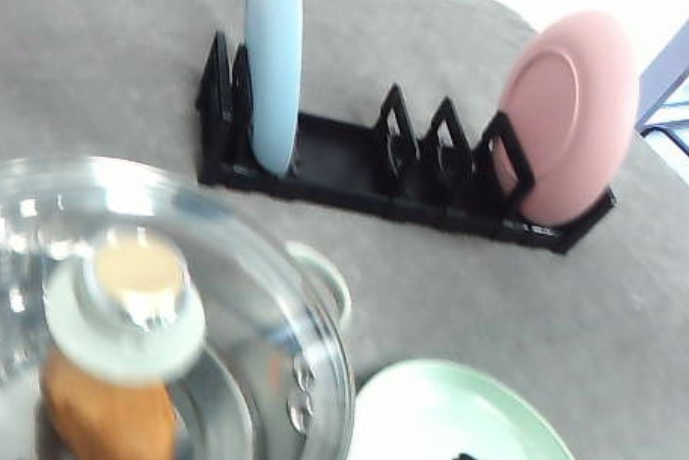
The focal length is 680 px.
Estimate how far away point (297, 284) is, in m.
0.400
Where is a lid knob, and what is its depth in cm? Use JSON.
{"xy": [122, 311], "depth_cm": 27.9}
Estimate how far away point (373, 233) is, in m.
0.663
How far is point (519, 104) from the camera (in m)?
0.694
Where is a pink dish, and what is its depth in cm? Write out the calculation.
Pixel: (569, 116)
Edge pixels: (556, 22), (590, 207)
Span in pixels = √((590 − 556)² + (207 − 22)²) = 188 px
Real span ≈ 17.5 cm
Depth = focal length × real span / span in pixels = 680 × 17.5 / 188 = 63.3 cm
